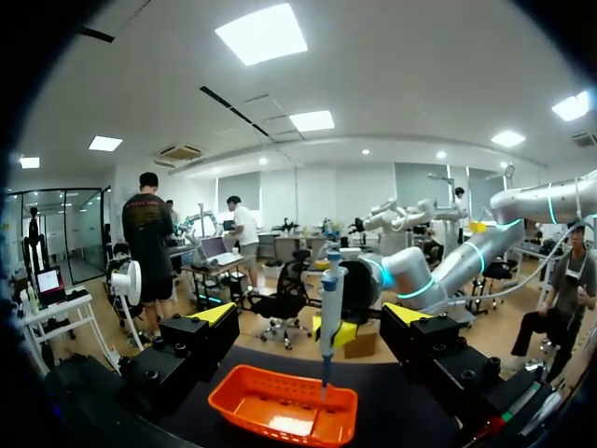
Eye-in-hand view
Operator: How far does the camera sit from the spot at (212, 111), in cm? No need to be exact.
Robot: The depth is 202cm.
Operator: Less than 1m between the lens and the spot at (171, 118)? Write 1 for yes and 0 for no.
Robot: 0
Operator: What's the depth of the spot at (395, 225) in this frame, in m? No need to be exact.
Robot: 1.46m from the camera.
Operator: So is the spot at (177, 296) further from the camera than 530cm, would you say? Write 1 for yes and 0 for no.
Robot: 0
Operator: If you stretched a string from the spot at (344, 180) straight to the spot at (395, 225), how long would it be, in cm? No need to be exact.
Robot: Close to 363cm.
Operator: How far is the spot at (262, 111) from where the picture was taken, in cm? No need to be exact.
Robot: Roughly 229cm.
